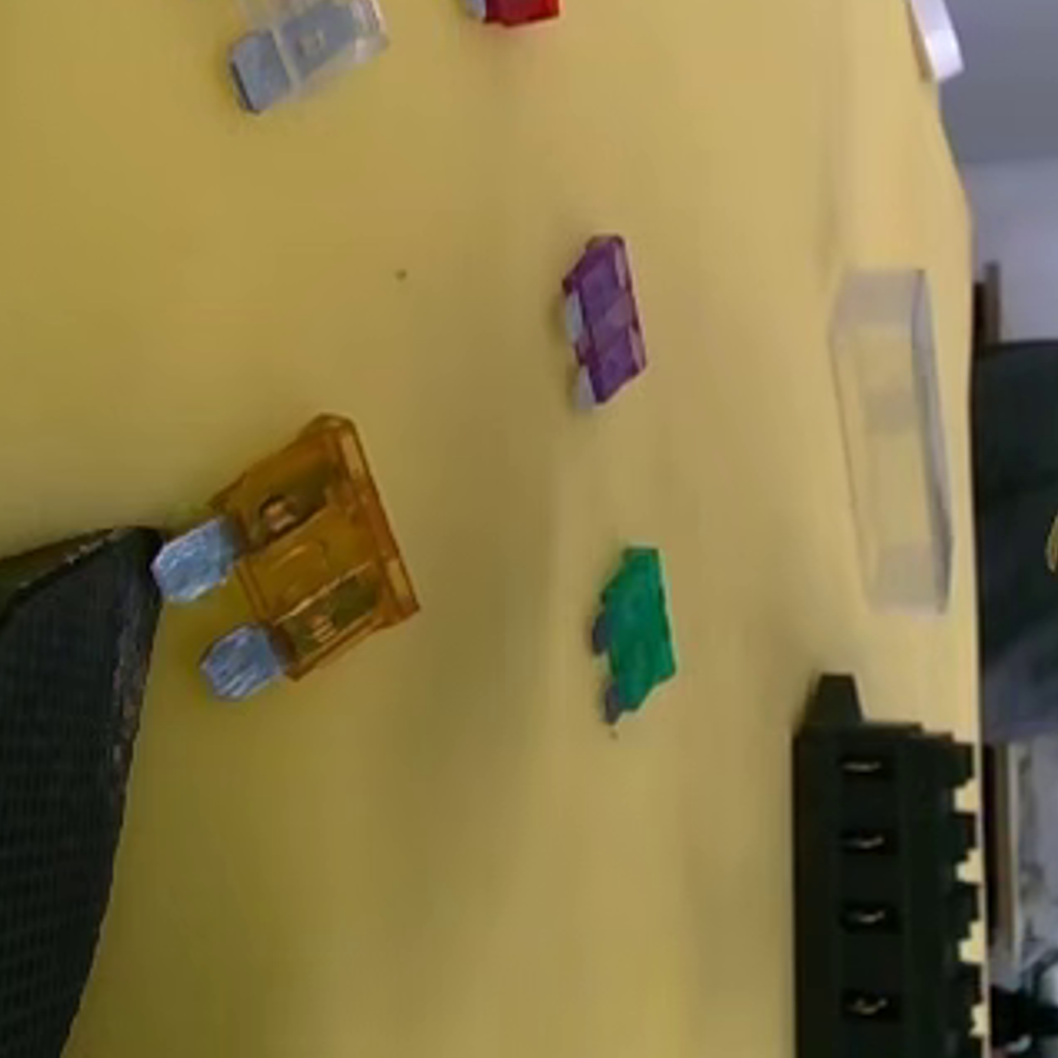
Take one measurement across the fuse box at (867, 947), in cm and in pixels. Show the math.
True span ≈ 3.7 cm
Edge pixels: (797, 948), (966, 946)
Span in pixels = √((966 − 797)² + (948 − 946)²) = 169 px
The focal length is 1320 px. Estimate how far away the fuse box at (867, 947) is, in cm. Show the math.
Distance from the camera = focal length × true span ÷ span in pixels = 1320 × 3.7 ÷ 169 = 28.9 cm
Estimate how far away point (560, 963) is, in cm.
15.6
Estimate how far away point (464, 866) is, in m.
0.13
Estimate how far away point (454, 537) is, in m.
0.14
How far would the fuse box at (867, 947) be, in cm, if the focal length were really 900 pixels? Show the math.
Distance from the camera = focal length × true span ÷ span in pixels = 900 × 3.7 ÷ 169 = 19.7 cm
